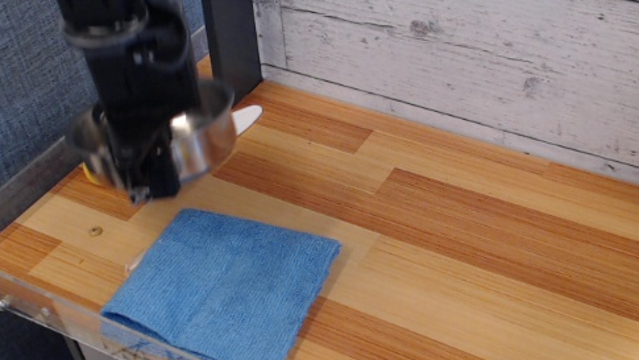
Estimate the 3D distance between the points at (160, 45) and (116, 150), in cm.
5.3
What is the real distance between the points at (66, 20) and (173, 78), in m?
0.053
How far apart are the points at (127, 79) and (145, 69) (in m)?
0.011
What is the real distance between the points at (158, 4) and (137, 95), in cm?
4.4
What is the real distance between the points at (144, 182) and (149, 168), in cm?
1.6
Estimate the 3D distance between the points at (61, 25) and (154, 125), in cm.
6.1
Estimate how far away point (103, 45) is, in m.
0.360
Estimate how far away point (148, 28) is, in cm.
36.9
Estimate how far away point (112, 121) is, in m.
0.392
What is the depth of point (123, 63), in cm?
37.6
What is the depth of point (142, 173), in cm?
39.4
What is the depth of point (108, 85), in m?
0.383
